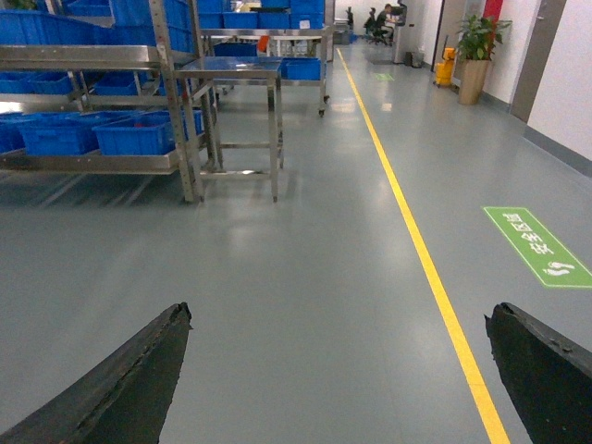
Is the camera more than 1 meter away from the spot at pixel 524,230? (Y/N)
Y
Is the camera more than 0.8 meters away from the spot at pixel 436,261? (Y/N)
Y
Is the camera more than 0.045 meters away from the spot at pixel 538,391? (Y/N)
Y
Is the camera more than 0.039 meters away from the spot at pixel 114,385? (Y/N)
Y
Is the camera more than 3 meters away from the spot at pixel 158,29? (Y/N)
N
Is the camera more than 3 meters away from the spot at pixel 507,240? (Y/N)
N
